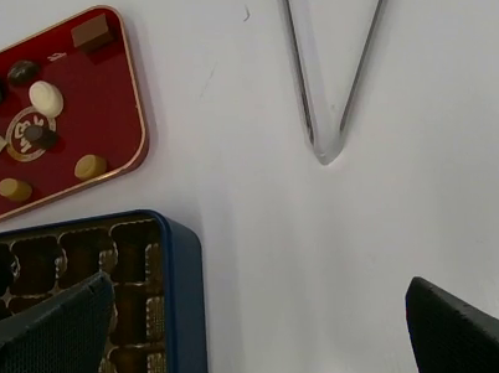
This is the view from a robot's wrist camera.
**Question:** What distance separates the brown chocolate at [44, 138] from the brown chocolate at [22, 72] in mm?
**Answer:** 77

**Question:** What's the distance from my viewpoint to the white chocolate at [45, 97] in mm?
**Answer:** 434

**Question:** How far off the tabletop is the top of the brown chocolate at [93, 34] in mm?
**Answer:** 19

